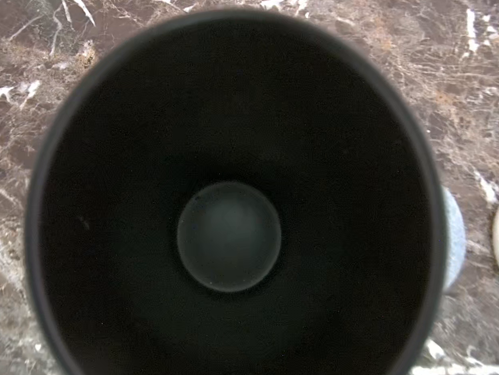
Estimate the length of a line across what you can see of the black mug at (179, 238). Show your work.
Actual size ≈ 8.5 cm
Endpoints: (25, 240), (445, 236)
Size in the image = √((445 − 25)² + (240 − 236)²) = 420 px
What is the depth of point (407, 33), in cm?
23.7
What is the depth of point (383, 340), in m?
0.062
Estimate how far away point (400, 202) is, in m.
0.064
